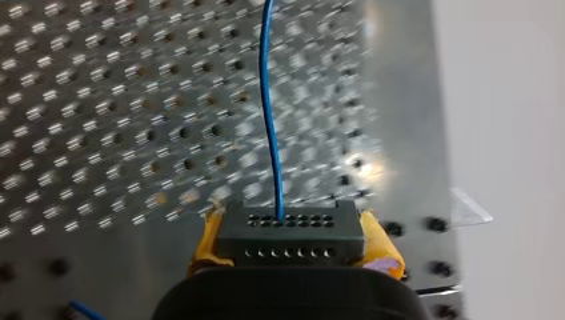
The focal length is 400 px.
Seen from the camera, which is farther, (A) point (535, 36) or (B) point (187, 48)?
(A) point (535, 36)

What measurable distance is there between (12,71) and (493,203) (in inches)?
12.76

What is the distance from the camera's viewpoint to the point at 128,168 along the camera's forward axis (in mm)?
245

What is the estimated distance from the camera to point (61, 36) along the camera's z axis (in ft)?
0.780

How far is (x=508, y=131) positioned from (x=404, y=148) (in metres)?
0.085

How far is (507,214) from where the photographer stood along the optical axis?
0.290 m

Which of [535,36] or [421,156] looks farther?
[535,36]

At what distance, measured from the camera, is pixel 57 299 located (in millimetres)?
245

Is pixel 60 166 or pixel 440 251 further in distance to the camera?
pixel 440 251

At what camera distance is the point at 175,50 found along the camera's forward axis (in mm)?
245

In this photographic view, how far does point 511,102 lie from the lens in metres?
0.285

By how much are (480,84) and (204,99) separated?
19.0 centimetres

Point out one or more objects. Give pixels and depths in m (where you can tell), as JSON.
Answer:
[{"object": "black connector", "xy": [289, 234], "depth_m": 0.109}, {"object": "blue cable", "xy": [269, 120]}]

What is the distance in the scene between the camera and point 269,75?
0.252 meters

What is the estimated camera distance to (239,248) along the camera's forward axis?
0.108 m

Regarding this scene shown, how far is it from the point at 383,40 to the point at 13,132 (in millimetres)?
232

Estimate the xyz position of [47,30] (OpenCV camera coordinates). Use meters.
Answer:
(-0.139, -0.083, 0.237)

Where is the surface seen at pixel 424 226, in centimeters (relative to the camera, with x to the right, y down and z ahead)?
(9.3, 3.6, 26.6)
